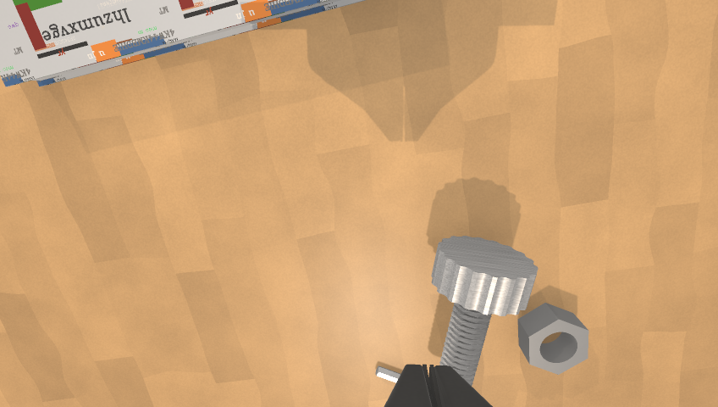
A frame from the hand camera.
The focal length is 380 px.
Is my hand nearer to the surface at column 693, row 39 or to the nut? Answer in a sentence.
Of the surface at column 693, row 39 and the nut, the fingers are closer to the nut.
Is my hand nearer to the surface at column 135, row 29 or to the bolt? Answer in a sentence.
Of the surface at column 135, row 29 and the bolt, the fingers are closer to the bolt.
how far r the fingers from the surface at column 223, row 326
Report lengths in meters. Roughly is fine. Answer in a sentence.
The surface at column 223, row 326 sits 0.12 m from the gripper's fingertips.
